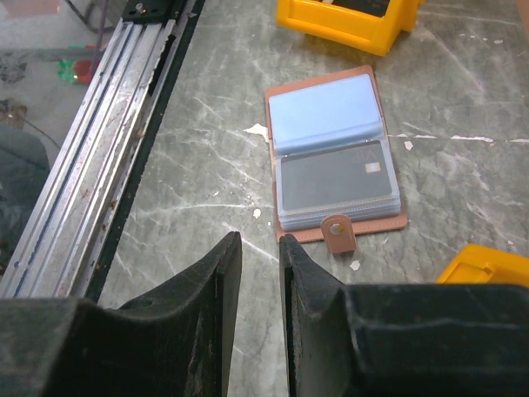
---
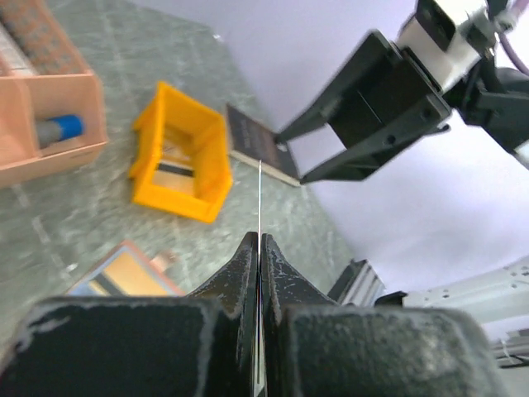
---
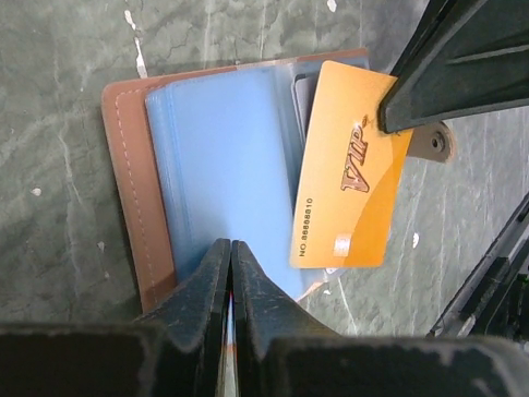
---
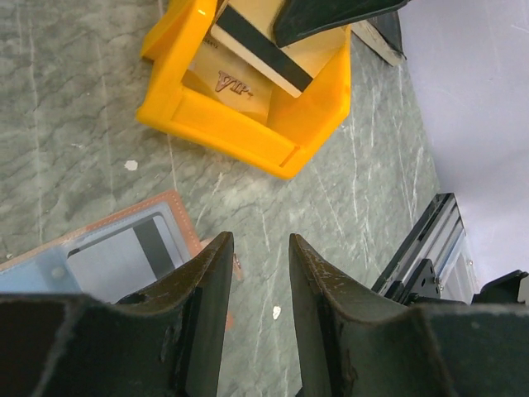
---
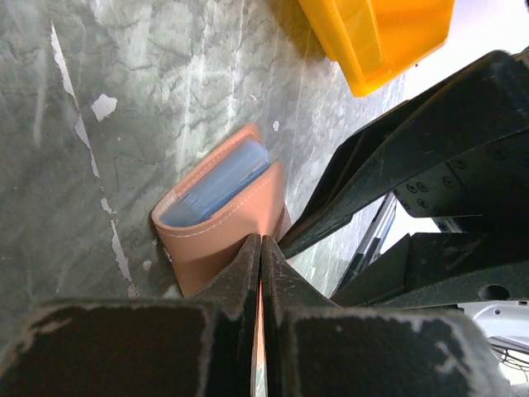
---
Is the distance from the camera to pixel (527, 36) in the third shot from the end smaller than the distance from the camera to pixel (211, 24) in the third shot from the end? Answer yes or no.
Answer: No.
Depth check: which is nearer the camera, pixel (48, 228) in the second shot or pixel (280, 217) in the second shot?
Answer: Looking at pixel (48, 228) in the second shot and pixel (280, 217) in the second shot, the camera sits closer to pixel (48, 228) in the second shot.
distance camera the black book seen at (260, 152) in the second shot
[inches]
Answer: Seen from the camera, the black book seen at (260, 152) in the second shot lies at a depth of 27.4 inches.
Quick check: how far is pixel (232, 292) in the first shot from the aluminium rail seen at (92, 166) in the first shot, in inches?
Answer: The segment joining pixel (232, 292) in the first shot and the aluminium rail seen at (92, 166) in the first shot has a length of 12.1 inches.
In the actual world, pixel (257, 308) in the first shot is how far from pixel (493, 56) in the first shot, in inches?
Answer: The 3D distance between pixel (257, 308) in the first shot and pixel (493, 56) in the first shot comes to 11.7 inches.
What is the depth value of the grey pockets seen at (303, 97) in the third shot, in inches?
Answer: The photo places the grey pockets seen at (303, 97) in the third shot at a depth of 7.0 inches.
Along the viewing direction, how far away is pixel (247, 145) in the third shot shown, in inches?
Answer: Seen from the camera, pixel (247, 145) in the third shot shown lies at a depth of 6.1 inches.
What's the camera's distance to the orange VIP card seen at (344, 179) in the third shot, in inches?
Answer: The photo places the orange VIP card seen at (344, 179) in the third shot at a depth of 7.4 inches.
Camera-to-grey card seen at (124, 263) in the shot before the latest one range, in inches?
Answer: The z-distance from the camera to the grey card seen at (124, 263) in the shot before the latest one is 6.9 inches.
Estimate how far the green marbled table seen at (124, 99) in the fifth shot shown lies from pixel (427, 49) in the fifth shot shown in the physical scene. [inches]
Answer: From pixel (427, 49) in the fifth shot shown to the green marbled table seen at (124, 99) in the fifth shot shown it is 7.9 inches.
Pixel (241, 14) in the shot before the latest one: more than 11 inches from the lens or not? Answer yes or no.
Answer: No.
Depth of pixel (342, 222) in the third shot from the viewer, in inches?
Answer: The camera is separated from pixel (342, 222) in the third shot by 7.5 inches.
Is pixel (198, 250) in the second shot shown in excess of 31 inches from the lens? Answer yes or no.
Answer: No.
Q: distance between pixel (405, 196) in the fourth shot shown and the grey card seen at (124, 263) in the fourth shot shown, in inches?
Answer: Going straight from pixel (405, 196) in the fourth shot shown to the grey card seen at (124, 263) in the fourth shot shown covers 15.6 inches.
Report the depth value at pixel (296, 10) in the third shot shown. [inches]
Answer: The depth of pixel (296, 10) in the third shot shown is 7.5 inches.
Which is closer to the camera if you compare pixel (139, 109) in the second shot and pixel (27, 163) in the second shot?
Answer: Of the two, pixel (139, 109) in the second shot and pixel (27, 163) in the second shot, the one nearest the camera is pixel (27, 163) in the second shot.
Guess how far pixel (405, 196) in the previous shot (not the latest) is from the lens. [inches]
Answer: In camera coordinates, pixel (405, 196) in the previous shot (not the latest) has a depth of 17.9 inches.
